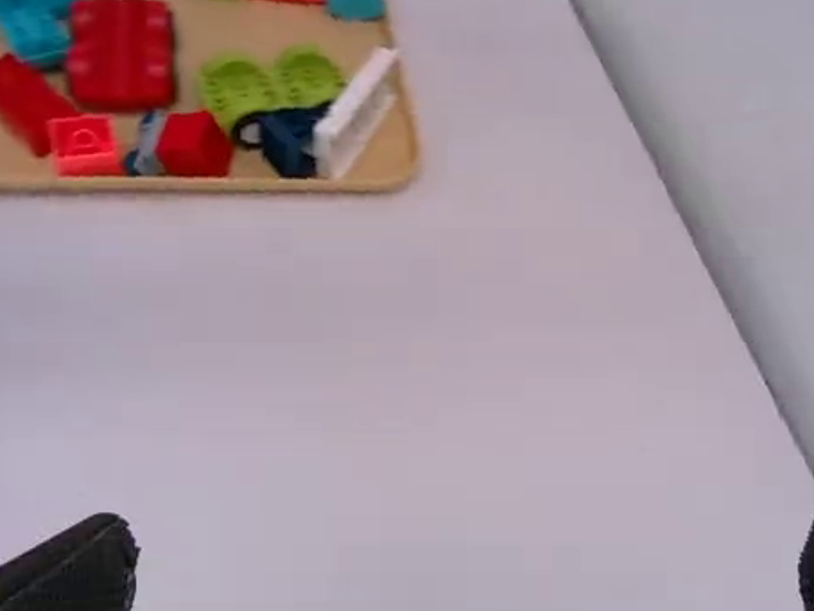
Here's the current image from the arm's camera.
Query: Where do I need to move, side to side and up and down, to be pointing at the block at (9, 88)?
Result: Move 26.6 centimetres left and 0.4 centimetres up to align with the block at (9, 88).
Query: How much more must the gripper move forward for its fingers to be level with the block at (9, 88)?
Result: 34.1 centimetres from the fingertips.
